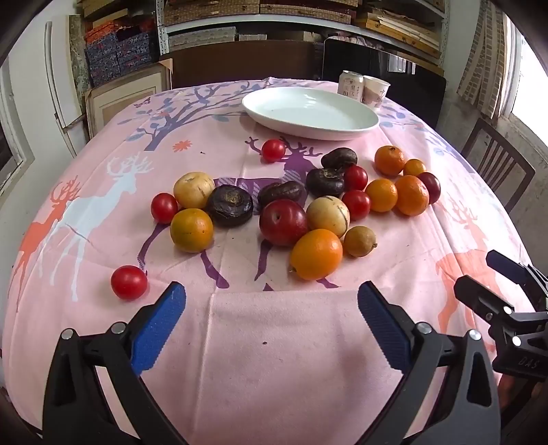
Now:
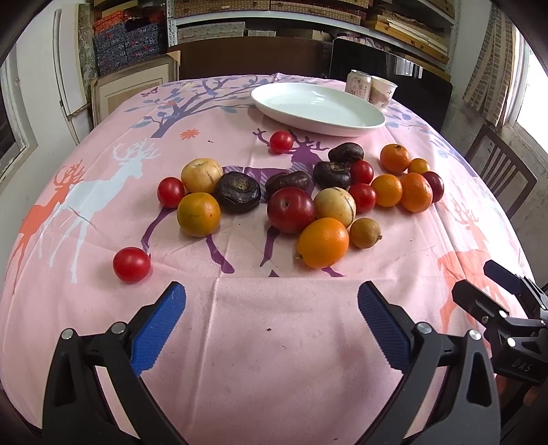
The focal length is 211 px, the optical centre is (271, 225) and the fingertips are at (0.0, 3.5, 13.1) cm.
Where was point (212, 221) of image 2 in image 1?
[205, 237]
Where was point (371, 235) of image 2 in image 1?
[366, 244]
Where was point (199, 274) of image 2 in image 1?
[194, 289]
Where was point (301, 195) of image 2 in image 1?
[293, 207]
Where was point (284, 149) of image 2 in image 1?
[276, 158]
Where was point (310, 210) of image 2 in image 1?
[302, 222]
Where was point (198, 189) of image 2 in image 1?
[190, 205]
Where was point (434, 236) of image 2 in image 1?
[432, 238]
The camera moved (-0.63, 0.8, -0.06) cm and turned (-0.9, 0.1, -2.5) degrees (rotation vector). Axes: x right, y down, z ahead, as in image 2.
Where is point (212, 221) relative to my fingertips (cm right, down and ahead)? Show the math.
Same point in image 1: (205, 237)
Lens distortion: small
With the camera's turn undone = (205, 237) rotated by (0.9, -0.1, 2.5) degrees = (204, 231)
Disparity in y = 231 - 221 = 10 px
Pixels from centre = 231 - 225 = 6 px
Depth = (focal length * move down - pixels from centre * move ahead) / disparity = (211 * 0.8 - 6 * (-0.06)) / 10 = (168.8 - (-0.36)) / 10 = 169.16 / 10 = 16.9 cm
Right of the camera = (x - centre x) * depth / focal length = (212 - 271) * 16.9 / 211 = -4.7 cm
Down from the camera = (y - centre y) * depth / focal length = (221 - 225) * 16.9 / 211 = -0.3 cm
From the fingertips = (right, down, depth) - fingertips = (-4.7, -0.3, 16.9) - (0.0, 3.5, 13.1) = (-4.7, -3.8, 3.8) cm
Between the fingers? no
